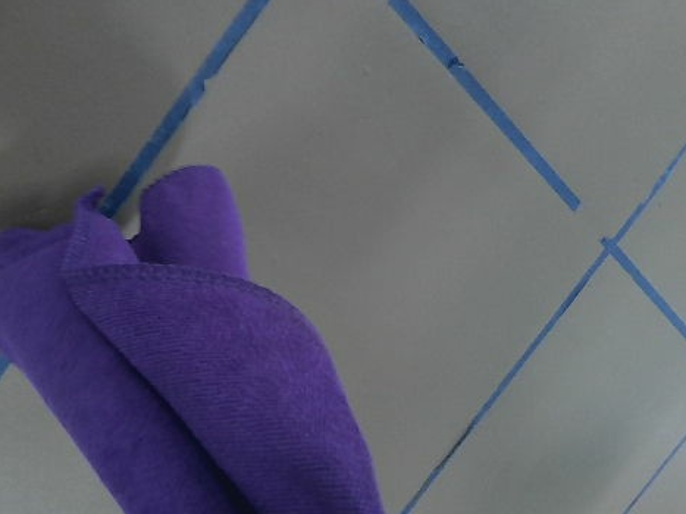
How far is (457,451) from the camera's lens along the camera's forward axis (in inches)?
24.63

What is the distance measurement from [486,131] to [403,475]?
30.9 centimetres

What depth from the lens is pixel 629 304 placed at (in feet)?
2.20

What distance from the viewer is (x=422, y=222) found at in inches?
18.93

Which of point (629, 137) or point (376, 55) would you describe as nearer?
point (376, 55)

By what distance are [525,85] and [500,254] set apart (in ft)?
0.44

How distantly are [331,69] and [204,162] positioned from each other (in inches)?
3.54

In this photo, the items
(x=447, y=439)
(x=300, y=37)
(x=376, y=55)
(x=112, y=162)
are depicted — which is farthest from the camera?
(x=447, y=439)

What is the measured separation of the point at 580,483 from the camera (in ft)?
2.57

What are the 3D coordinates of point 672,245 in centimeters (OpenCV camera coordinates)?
(31.5, -1.1, 66.3)

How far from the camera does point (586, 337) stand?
25.78 inches

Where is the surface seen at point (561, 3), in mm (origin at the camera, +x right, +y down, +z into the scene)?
(146, -169, 460)

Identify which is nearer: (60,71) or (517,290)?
(60,71)

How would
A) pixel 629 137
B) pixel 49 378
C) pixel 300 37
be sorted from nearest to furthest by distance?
pixel 49 378, pixel 300 37, pixel 629 137

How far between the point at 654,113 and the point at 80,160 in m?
0.45

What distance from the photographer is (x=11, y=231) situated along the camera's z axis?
0.33 metres

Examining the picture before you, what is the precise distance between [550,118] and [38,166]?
35.0 cm

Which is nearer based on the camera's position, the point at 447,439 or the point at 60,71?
the point at 60,71

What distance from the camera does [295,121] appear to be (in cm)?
39.4

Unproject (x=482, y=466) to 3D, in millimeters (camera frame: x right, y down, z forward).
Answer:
(133, 201, 658)

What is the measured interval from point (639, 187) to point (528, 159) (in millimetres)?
148

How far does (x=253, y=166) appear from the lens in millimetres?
392

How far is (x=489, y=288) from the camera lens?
55.2cm
